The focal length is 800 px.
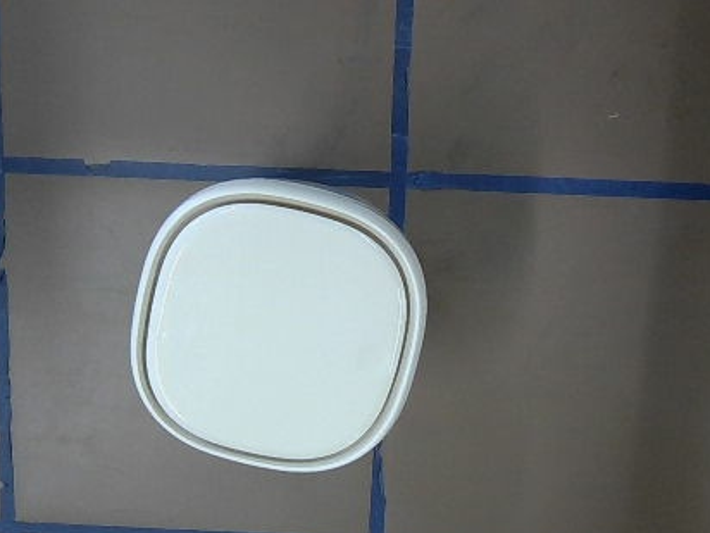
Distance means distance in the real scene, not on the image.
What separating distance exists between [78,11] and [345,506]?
347mm

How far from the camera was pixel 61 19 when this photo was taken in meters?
0.471

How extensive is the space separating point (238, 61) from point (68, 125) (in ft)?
0.361

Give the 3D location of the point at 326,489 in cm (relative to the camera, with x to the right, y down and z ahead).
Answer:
(-1.9, 14.6, 51.7)

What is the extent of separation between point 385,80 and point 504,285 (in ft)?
0.471

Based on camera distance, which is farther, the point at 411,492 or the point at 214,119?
the point at 411,492

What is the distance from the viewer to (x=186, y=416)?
0.364 meters

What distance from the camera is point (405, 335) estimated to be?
35.9cm

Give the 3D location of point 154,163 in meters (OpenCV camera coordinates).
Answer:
(-0.121, -0.062, 0.485)

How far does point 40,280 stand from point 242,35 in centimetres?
19.6

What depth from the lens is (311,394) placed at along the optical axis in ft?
1.188

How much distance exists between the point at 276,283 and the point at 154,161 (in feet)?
0.568

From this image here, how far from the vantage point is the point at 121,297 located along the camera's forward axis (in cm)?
49.9

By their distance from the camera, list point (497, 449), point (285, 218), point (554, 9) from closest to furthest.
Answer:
point (285, 218) → point (554, 9) → point (497, 449)

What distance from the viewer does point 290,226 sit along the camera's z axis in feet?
1.142

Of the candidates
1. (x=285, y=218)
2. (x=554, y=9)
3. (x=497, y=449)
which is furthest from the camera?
(x=497, y=449)

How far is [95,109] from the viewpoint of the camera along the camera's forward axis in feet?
1.575

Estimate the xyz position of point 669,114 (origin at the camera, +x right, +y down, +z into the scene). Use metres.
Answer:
(0.186, -0.090, 0.474)

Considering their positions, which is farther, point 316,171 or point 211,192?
point 316,171

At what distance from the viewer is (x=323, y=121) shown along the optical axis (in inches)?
18.87

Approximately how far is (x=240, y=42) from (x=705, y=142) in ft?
0.924

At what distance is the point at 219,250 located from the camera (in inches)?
13.81
